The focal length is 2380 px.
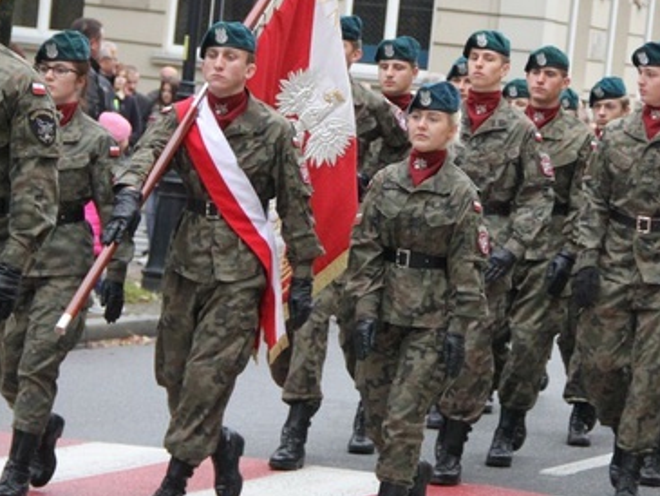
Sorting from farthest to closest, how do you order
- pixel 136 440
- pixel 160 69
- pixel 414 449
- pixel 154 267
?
1. pixel 160 69
2. pixel 154 267
3. pixel 136 440
4. pixel 414 449

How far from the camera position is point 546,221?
12.0 m

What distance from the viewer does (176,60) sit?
2838 centimetres

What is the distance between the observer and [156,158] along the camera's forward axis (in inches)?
373

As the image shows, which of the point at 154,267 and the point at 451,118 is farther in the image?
the point at 154,267

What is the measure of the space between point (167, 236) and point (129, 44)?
33.8 ft

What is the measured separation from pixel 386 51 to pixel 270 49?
7.19 ft

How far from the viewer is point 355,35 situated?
1292 cm

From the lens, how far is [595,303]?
36.6 feet

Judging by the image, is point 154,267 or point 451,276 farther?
point 154,267

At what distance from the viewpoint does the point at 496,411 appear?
46.7 feet

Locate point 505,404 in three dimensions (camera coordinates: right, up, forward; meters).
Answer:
(0.90, -0.80, 12.22)

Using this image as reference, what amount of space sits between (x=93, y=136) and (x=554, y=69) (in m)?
3.19

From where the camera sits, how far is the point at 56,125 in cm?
824

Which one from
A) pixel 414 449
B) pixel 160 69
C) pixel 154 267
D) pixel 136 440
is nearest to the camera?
pixel 414 449

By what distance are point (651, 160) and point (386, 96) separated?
6.85 ft

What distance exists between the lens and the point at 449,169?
998 centimetres

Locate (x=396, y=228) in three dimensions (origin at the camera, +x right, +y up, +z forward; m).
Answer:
(0.28, 0.08, 9.98)

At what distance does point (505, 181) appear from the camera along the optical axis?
12069 millimetres

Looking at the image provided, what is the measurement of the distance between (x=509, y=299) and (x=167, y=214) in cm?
664

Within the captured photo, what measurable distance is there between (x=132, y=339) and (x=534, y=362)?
4909 mm

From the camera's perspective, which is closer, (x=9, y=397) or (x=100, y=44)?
(x=9, y=397)

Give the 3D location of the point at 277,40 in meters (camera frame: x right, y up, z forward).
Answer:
(-0.23, 0.92, 10.59)
